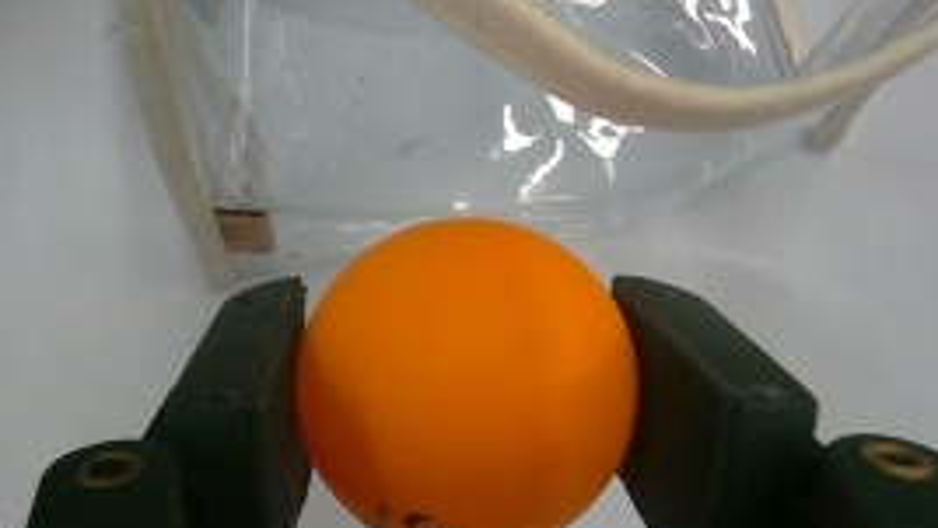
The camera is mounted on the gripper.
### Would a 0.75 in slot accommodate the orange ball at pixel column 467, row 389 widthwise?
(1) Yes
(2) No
(2)

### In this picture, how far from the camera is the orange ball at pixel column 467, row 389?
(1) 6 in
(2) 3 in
(2)

